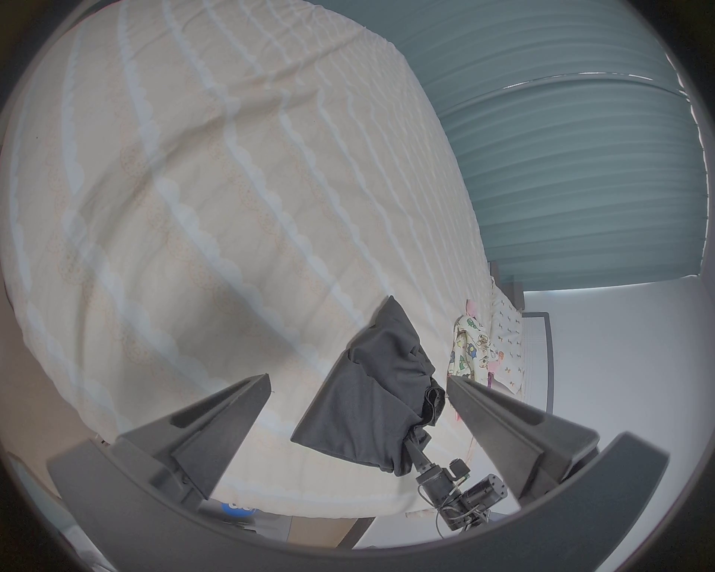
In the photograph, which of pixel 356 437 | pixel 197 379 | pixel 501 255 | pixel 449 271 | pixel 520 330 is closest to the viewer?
pixel 197 379

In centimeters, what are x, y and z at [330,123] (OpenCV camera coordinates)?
(-3.8, -23.9, 23.1)

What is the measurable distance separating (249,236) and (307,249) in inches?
2.50

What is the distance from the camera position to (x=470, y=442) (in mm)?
790

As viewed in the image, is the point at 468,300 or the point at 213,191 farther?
the point at 468,300

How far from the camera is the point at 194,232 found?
0.404 ft

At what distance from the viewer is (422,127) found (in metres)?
0.55

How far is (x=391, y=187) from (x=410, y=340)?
27.3 centimetres

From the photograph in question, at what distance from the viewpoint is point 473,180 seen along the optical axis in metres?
1.20

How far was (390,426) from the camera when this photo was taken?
26.9cm

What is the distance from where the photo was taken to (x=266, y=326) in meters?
0.17

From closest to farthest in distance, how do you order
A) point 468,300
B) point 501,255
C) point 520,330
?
point 468,300 → point 520,330 → point 501,255

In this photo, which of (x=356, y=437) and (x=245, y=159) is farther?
(x=356, y=437)

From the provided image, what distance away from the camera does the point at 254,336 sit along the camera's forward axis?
15.5 cm

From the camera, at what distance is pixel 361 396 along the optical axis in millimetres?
230

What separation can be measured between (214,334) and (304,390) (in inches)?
4.25

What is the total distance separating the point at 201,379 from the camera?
11.8cm

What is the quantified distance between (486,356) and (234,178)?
0.73 m

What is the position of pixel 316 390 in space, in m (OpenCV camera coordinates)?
(-0.043, 0.116, 0.196)

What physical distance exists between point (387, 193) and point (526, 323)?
5.383ft

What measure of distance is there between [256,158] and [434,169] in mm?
591

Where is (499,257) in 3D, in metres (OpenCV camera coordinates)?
(1.289, -0.253, 1.485)

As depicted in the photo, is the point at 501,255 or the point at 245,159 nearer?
the point at 245,159
